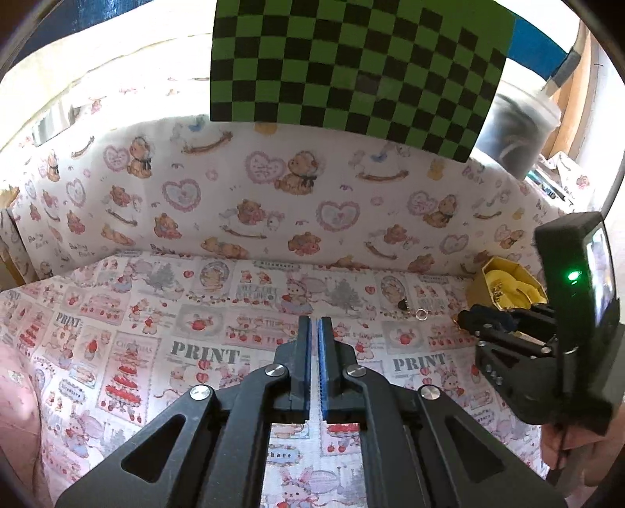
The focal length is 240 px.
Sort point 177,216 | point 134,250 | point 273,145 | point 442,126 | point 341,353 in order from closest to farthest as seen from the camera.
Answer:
point 341,353 < point 442,126 < point 273,145 < point 177,216 < point 134,250

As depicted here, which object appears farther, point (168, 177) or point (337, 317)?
point (337, 317)

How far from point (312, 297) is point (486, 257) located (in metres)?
0.22

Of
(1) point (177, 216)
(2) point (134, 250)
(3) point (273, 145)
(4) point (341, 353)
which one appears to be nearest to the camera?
(4) point (341, 353)

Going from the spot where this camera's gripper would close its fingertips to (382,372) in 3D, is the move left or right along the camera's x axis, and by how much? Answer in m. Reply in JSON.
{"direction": "right", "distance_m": 0.056}

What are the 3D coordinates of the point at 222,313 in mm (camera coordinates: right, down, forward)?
(-71, 43, 183)

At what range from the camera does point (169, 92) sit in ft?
0.60

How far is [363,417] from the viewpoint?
6.4 cm

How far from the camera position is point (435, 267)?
25.1cm

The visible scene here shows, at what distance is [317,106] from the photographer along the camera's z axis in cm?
11.3

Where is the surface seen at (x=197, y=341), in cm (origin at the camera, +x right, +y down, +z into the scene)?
(-8.6, 6.1, 16.1)

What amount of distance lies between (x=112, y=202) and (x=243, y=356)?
187 millimetres

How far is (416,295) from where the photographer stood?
9.05 inches

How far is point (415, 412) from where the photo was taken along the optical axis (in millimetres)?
61

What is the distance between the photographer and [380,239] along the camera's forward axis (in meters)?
0.22

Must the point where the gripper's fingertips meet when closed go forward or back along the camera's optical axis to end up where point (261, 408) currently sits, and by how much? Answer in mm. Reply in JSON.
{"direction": "back", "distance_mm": 71}

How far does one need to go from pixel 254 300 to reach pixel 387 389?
0.15 m

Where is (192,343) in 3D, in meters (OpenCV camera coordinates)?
(-0.089, 0.062, 0.159)

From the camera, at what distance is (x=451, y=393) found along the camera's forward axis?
0.15 meters

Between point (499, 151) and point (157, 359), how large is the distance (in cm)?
36.3

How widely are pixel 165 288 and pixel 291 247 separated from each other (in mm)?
124

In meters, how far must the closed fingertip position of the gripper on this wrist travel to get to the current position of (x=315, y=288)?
0.09

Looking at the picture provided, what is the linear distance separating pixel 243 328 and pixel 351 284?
0.11m

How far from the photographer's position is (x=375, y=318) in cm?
20.5

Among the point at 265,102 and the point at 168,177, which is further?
the point at 168,177

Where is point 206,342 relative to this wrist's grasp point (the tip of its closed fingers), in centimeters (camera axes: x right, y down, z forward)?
(-7.9, 2.6, 3.2)
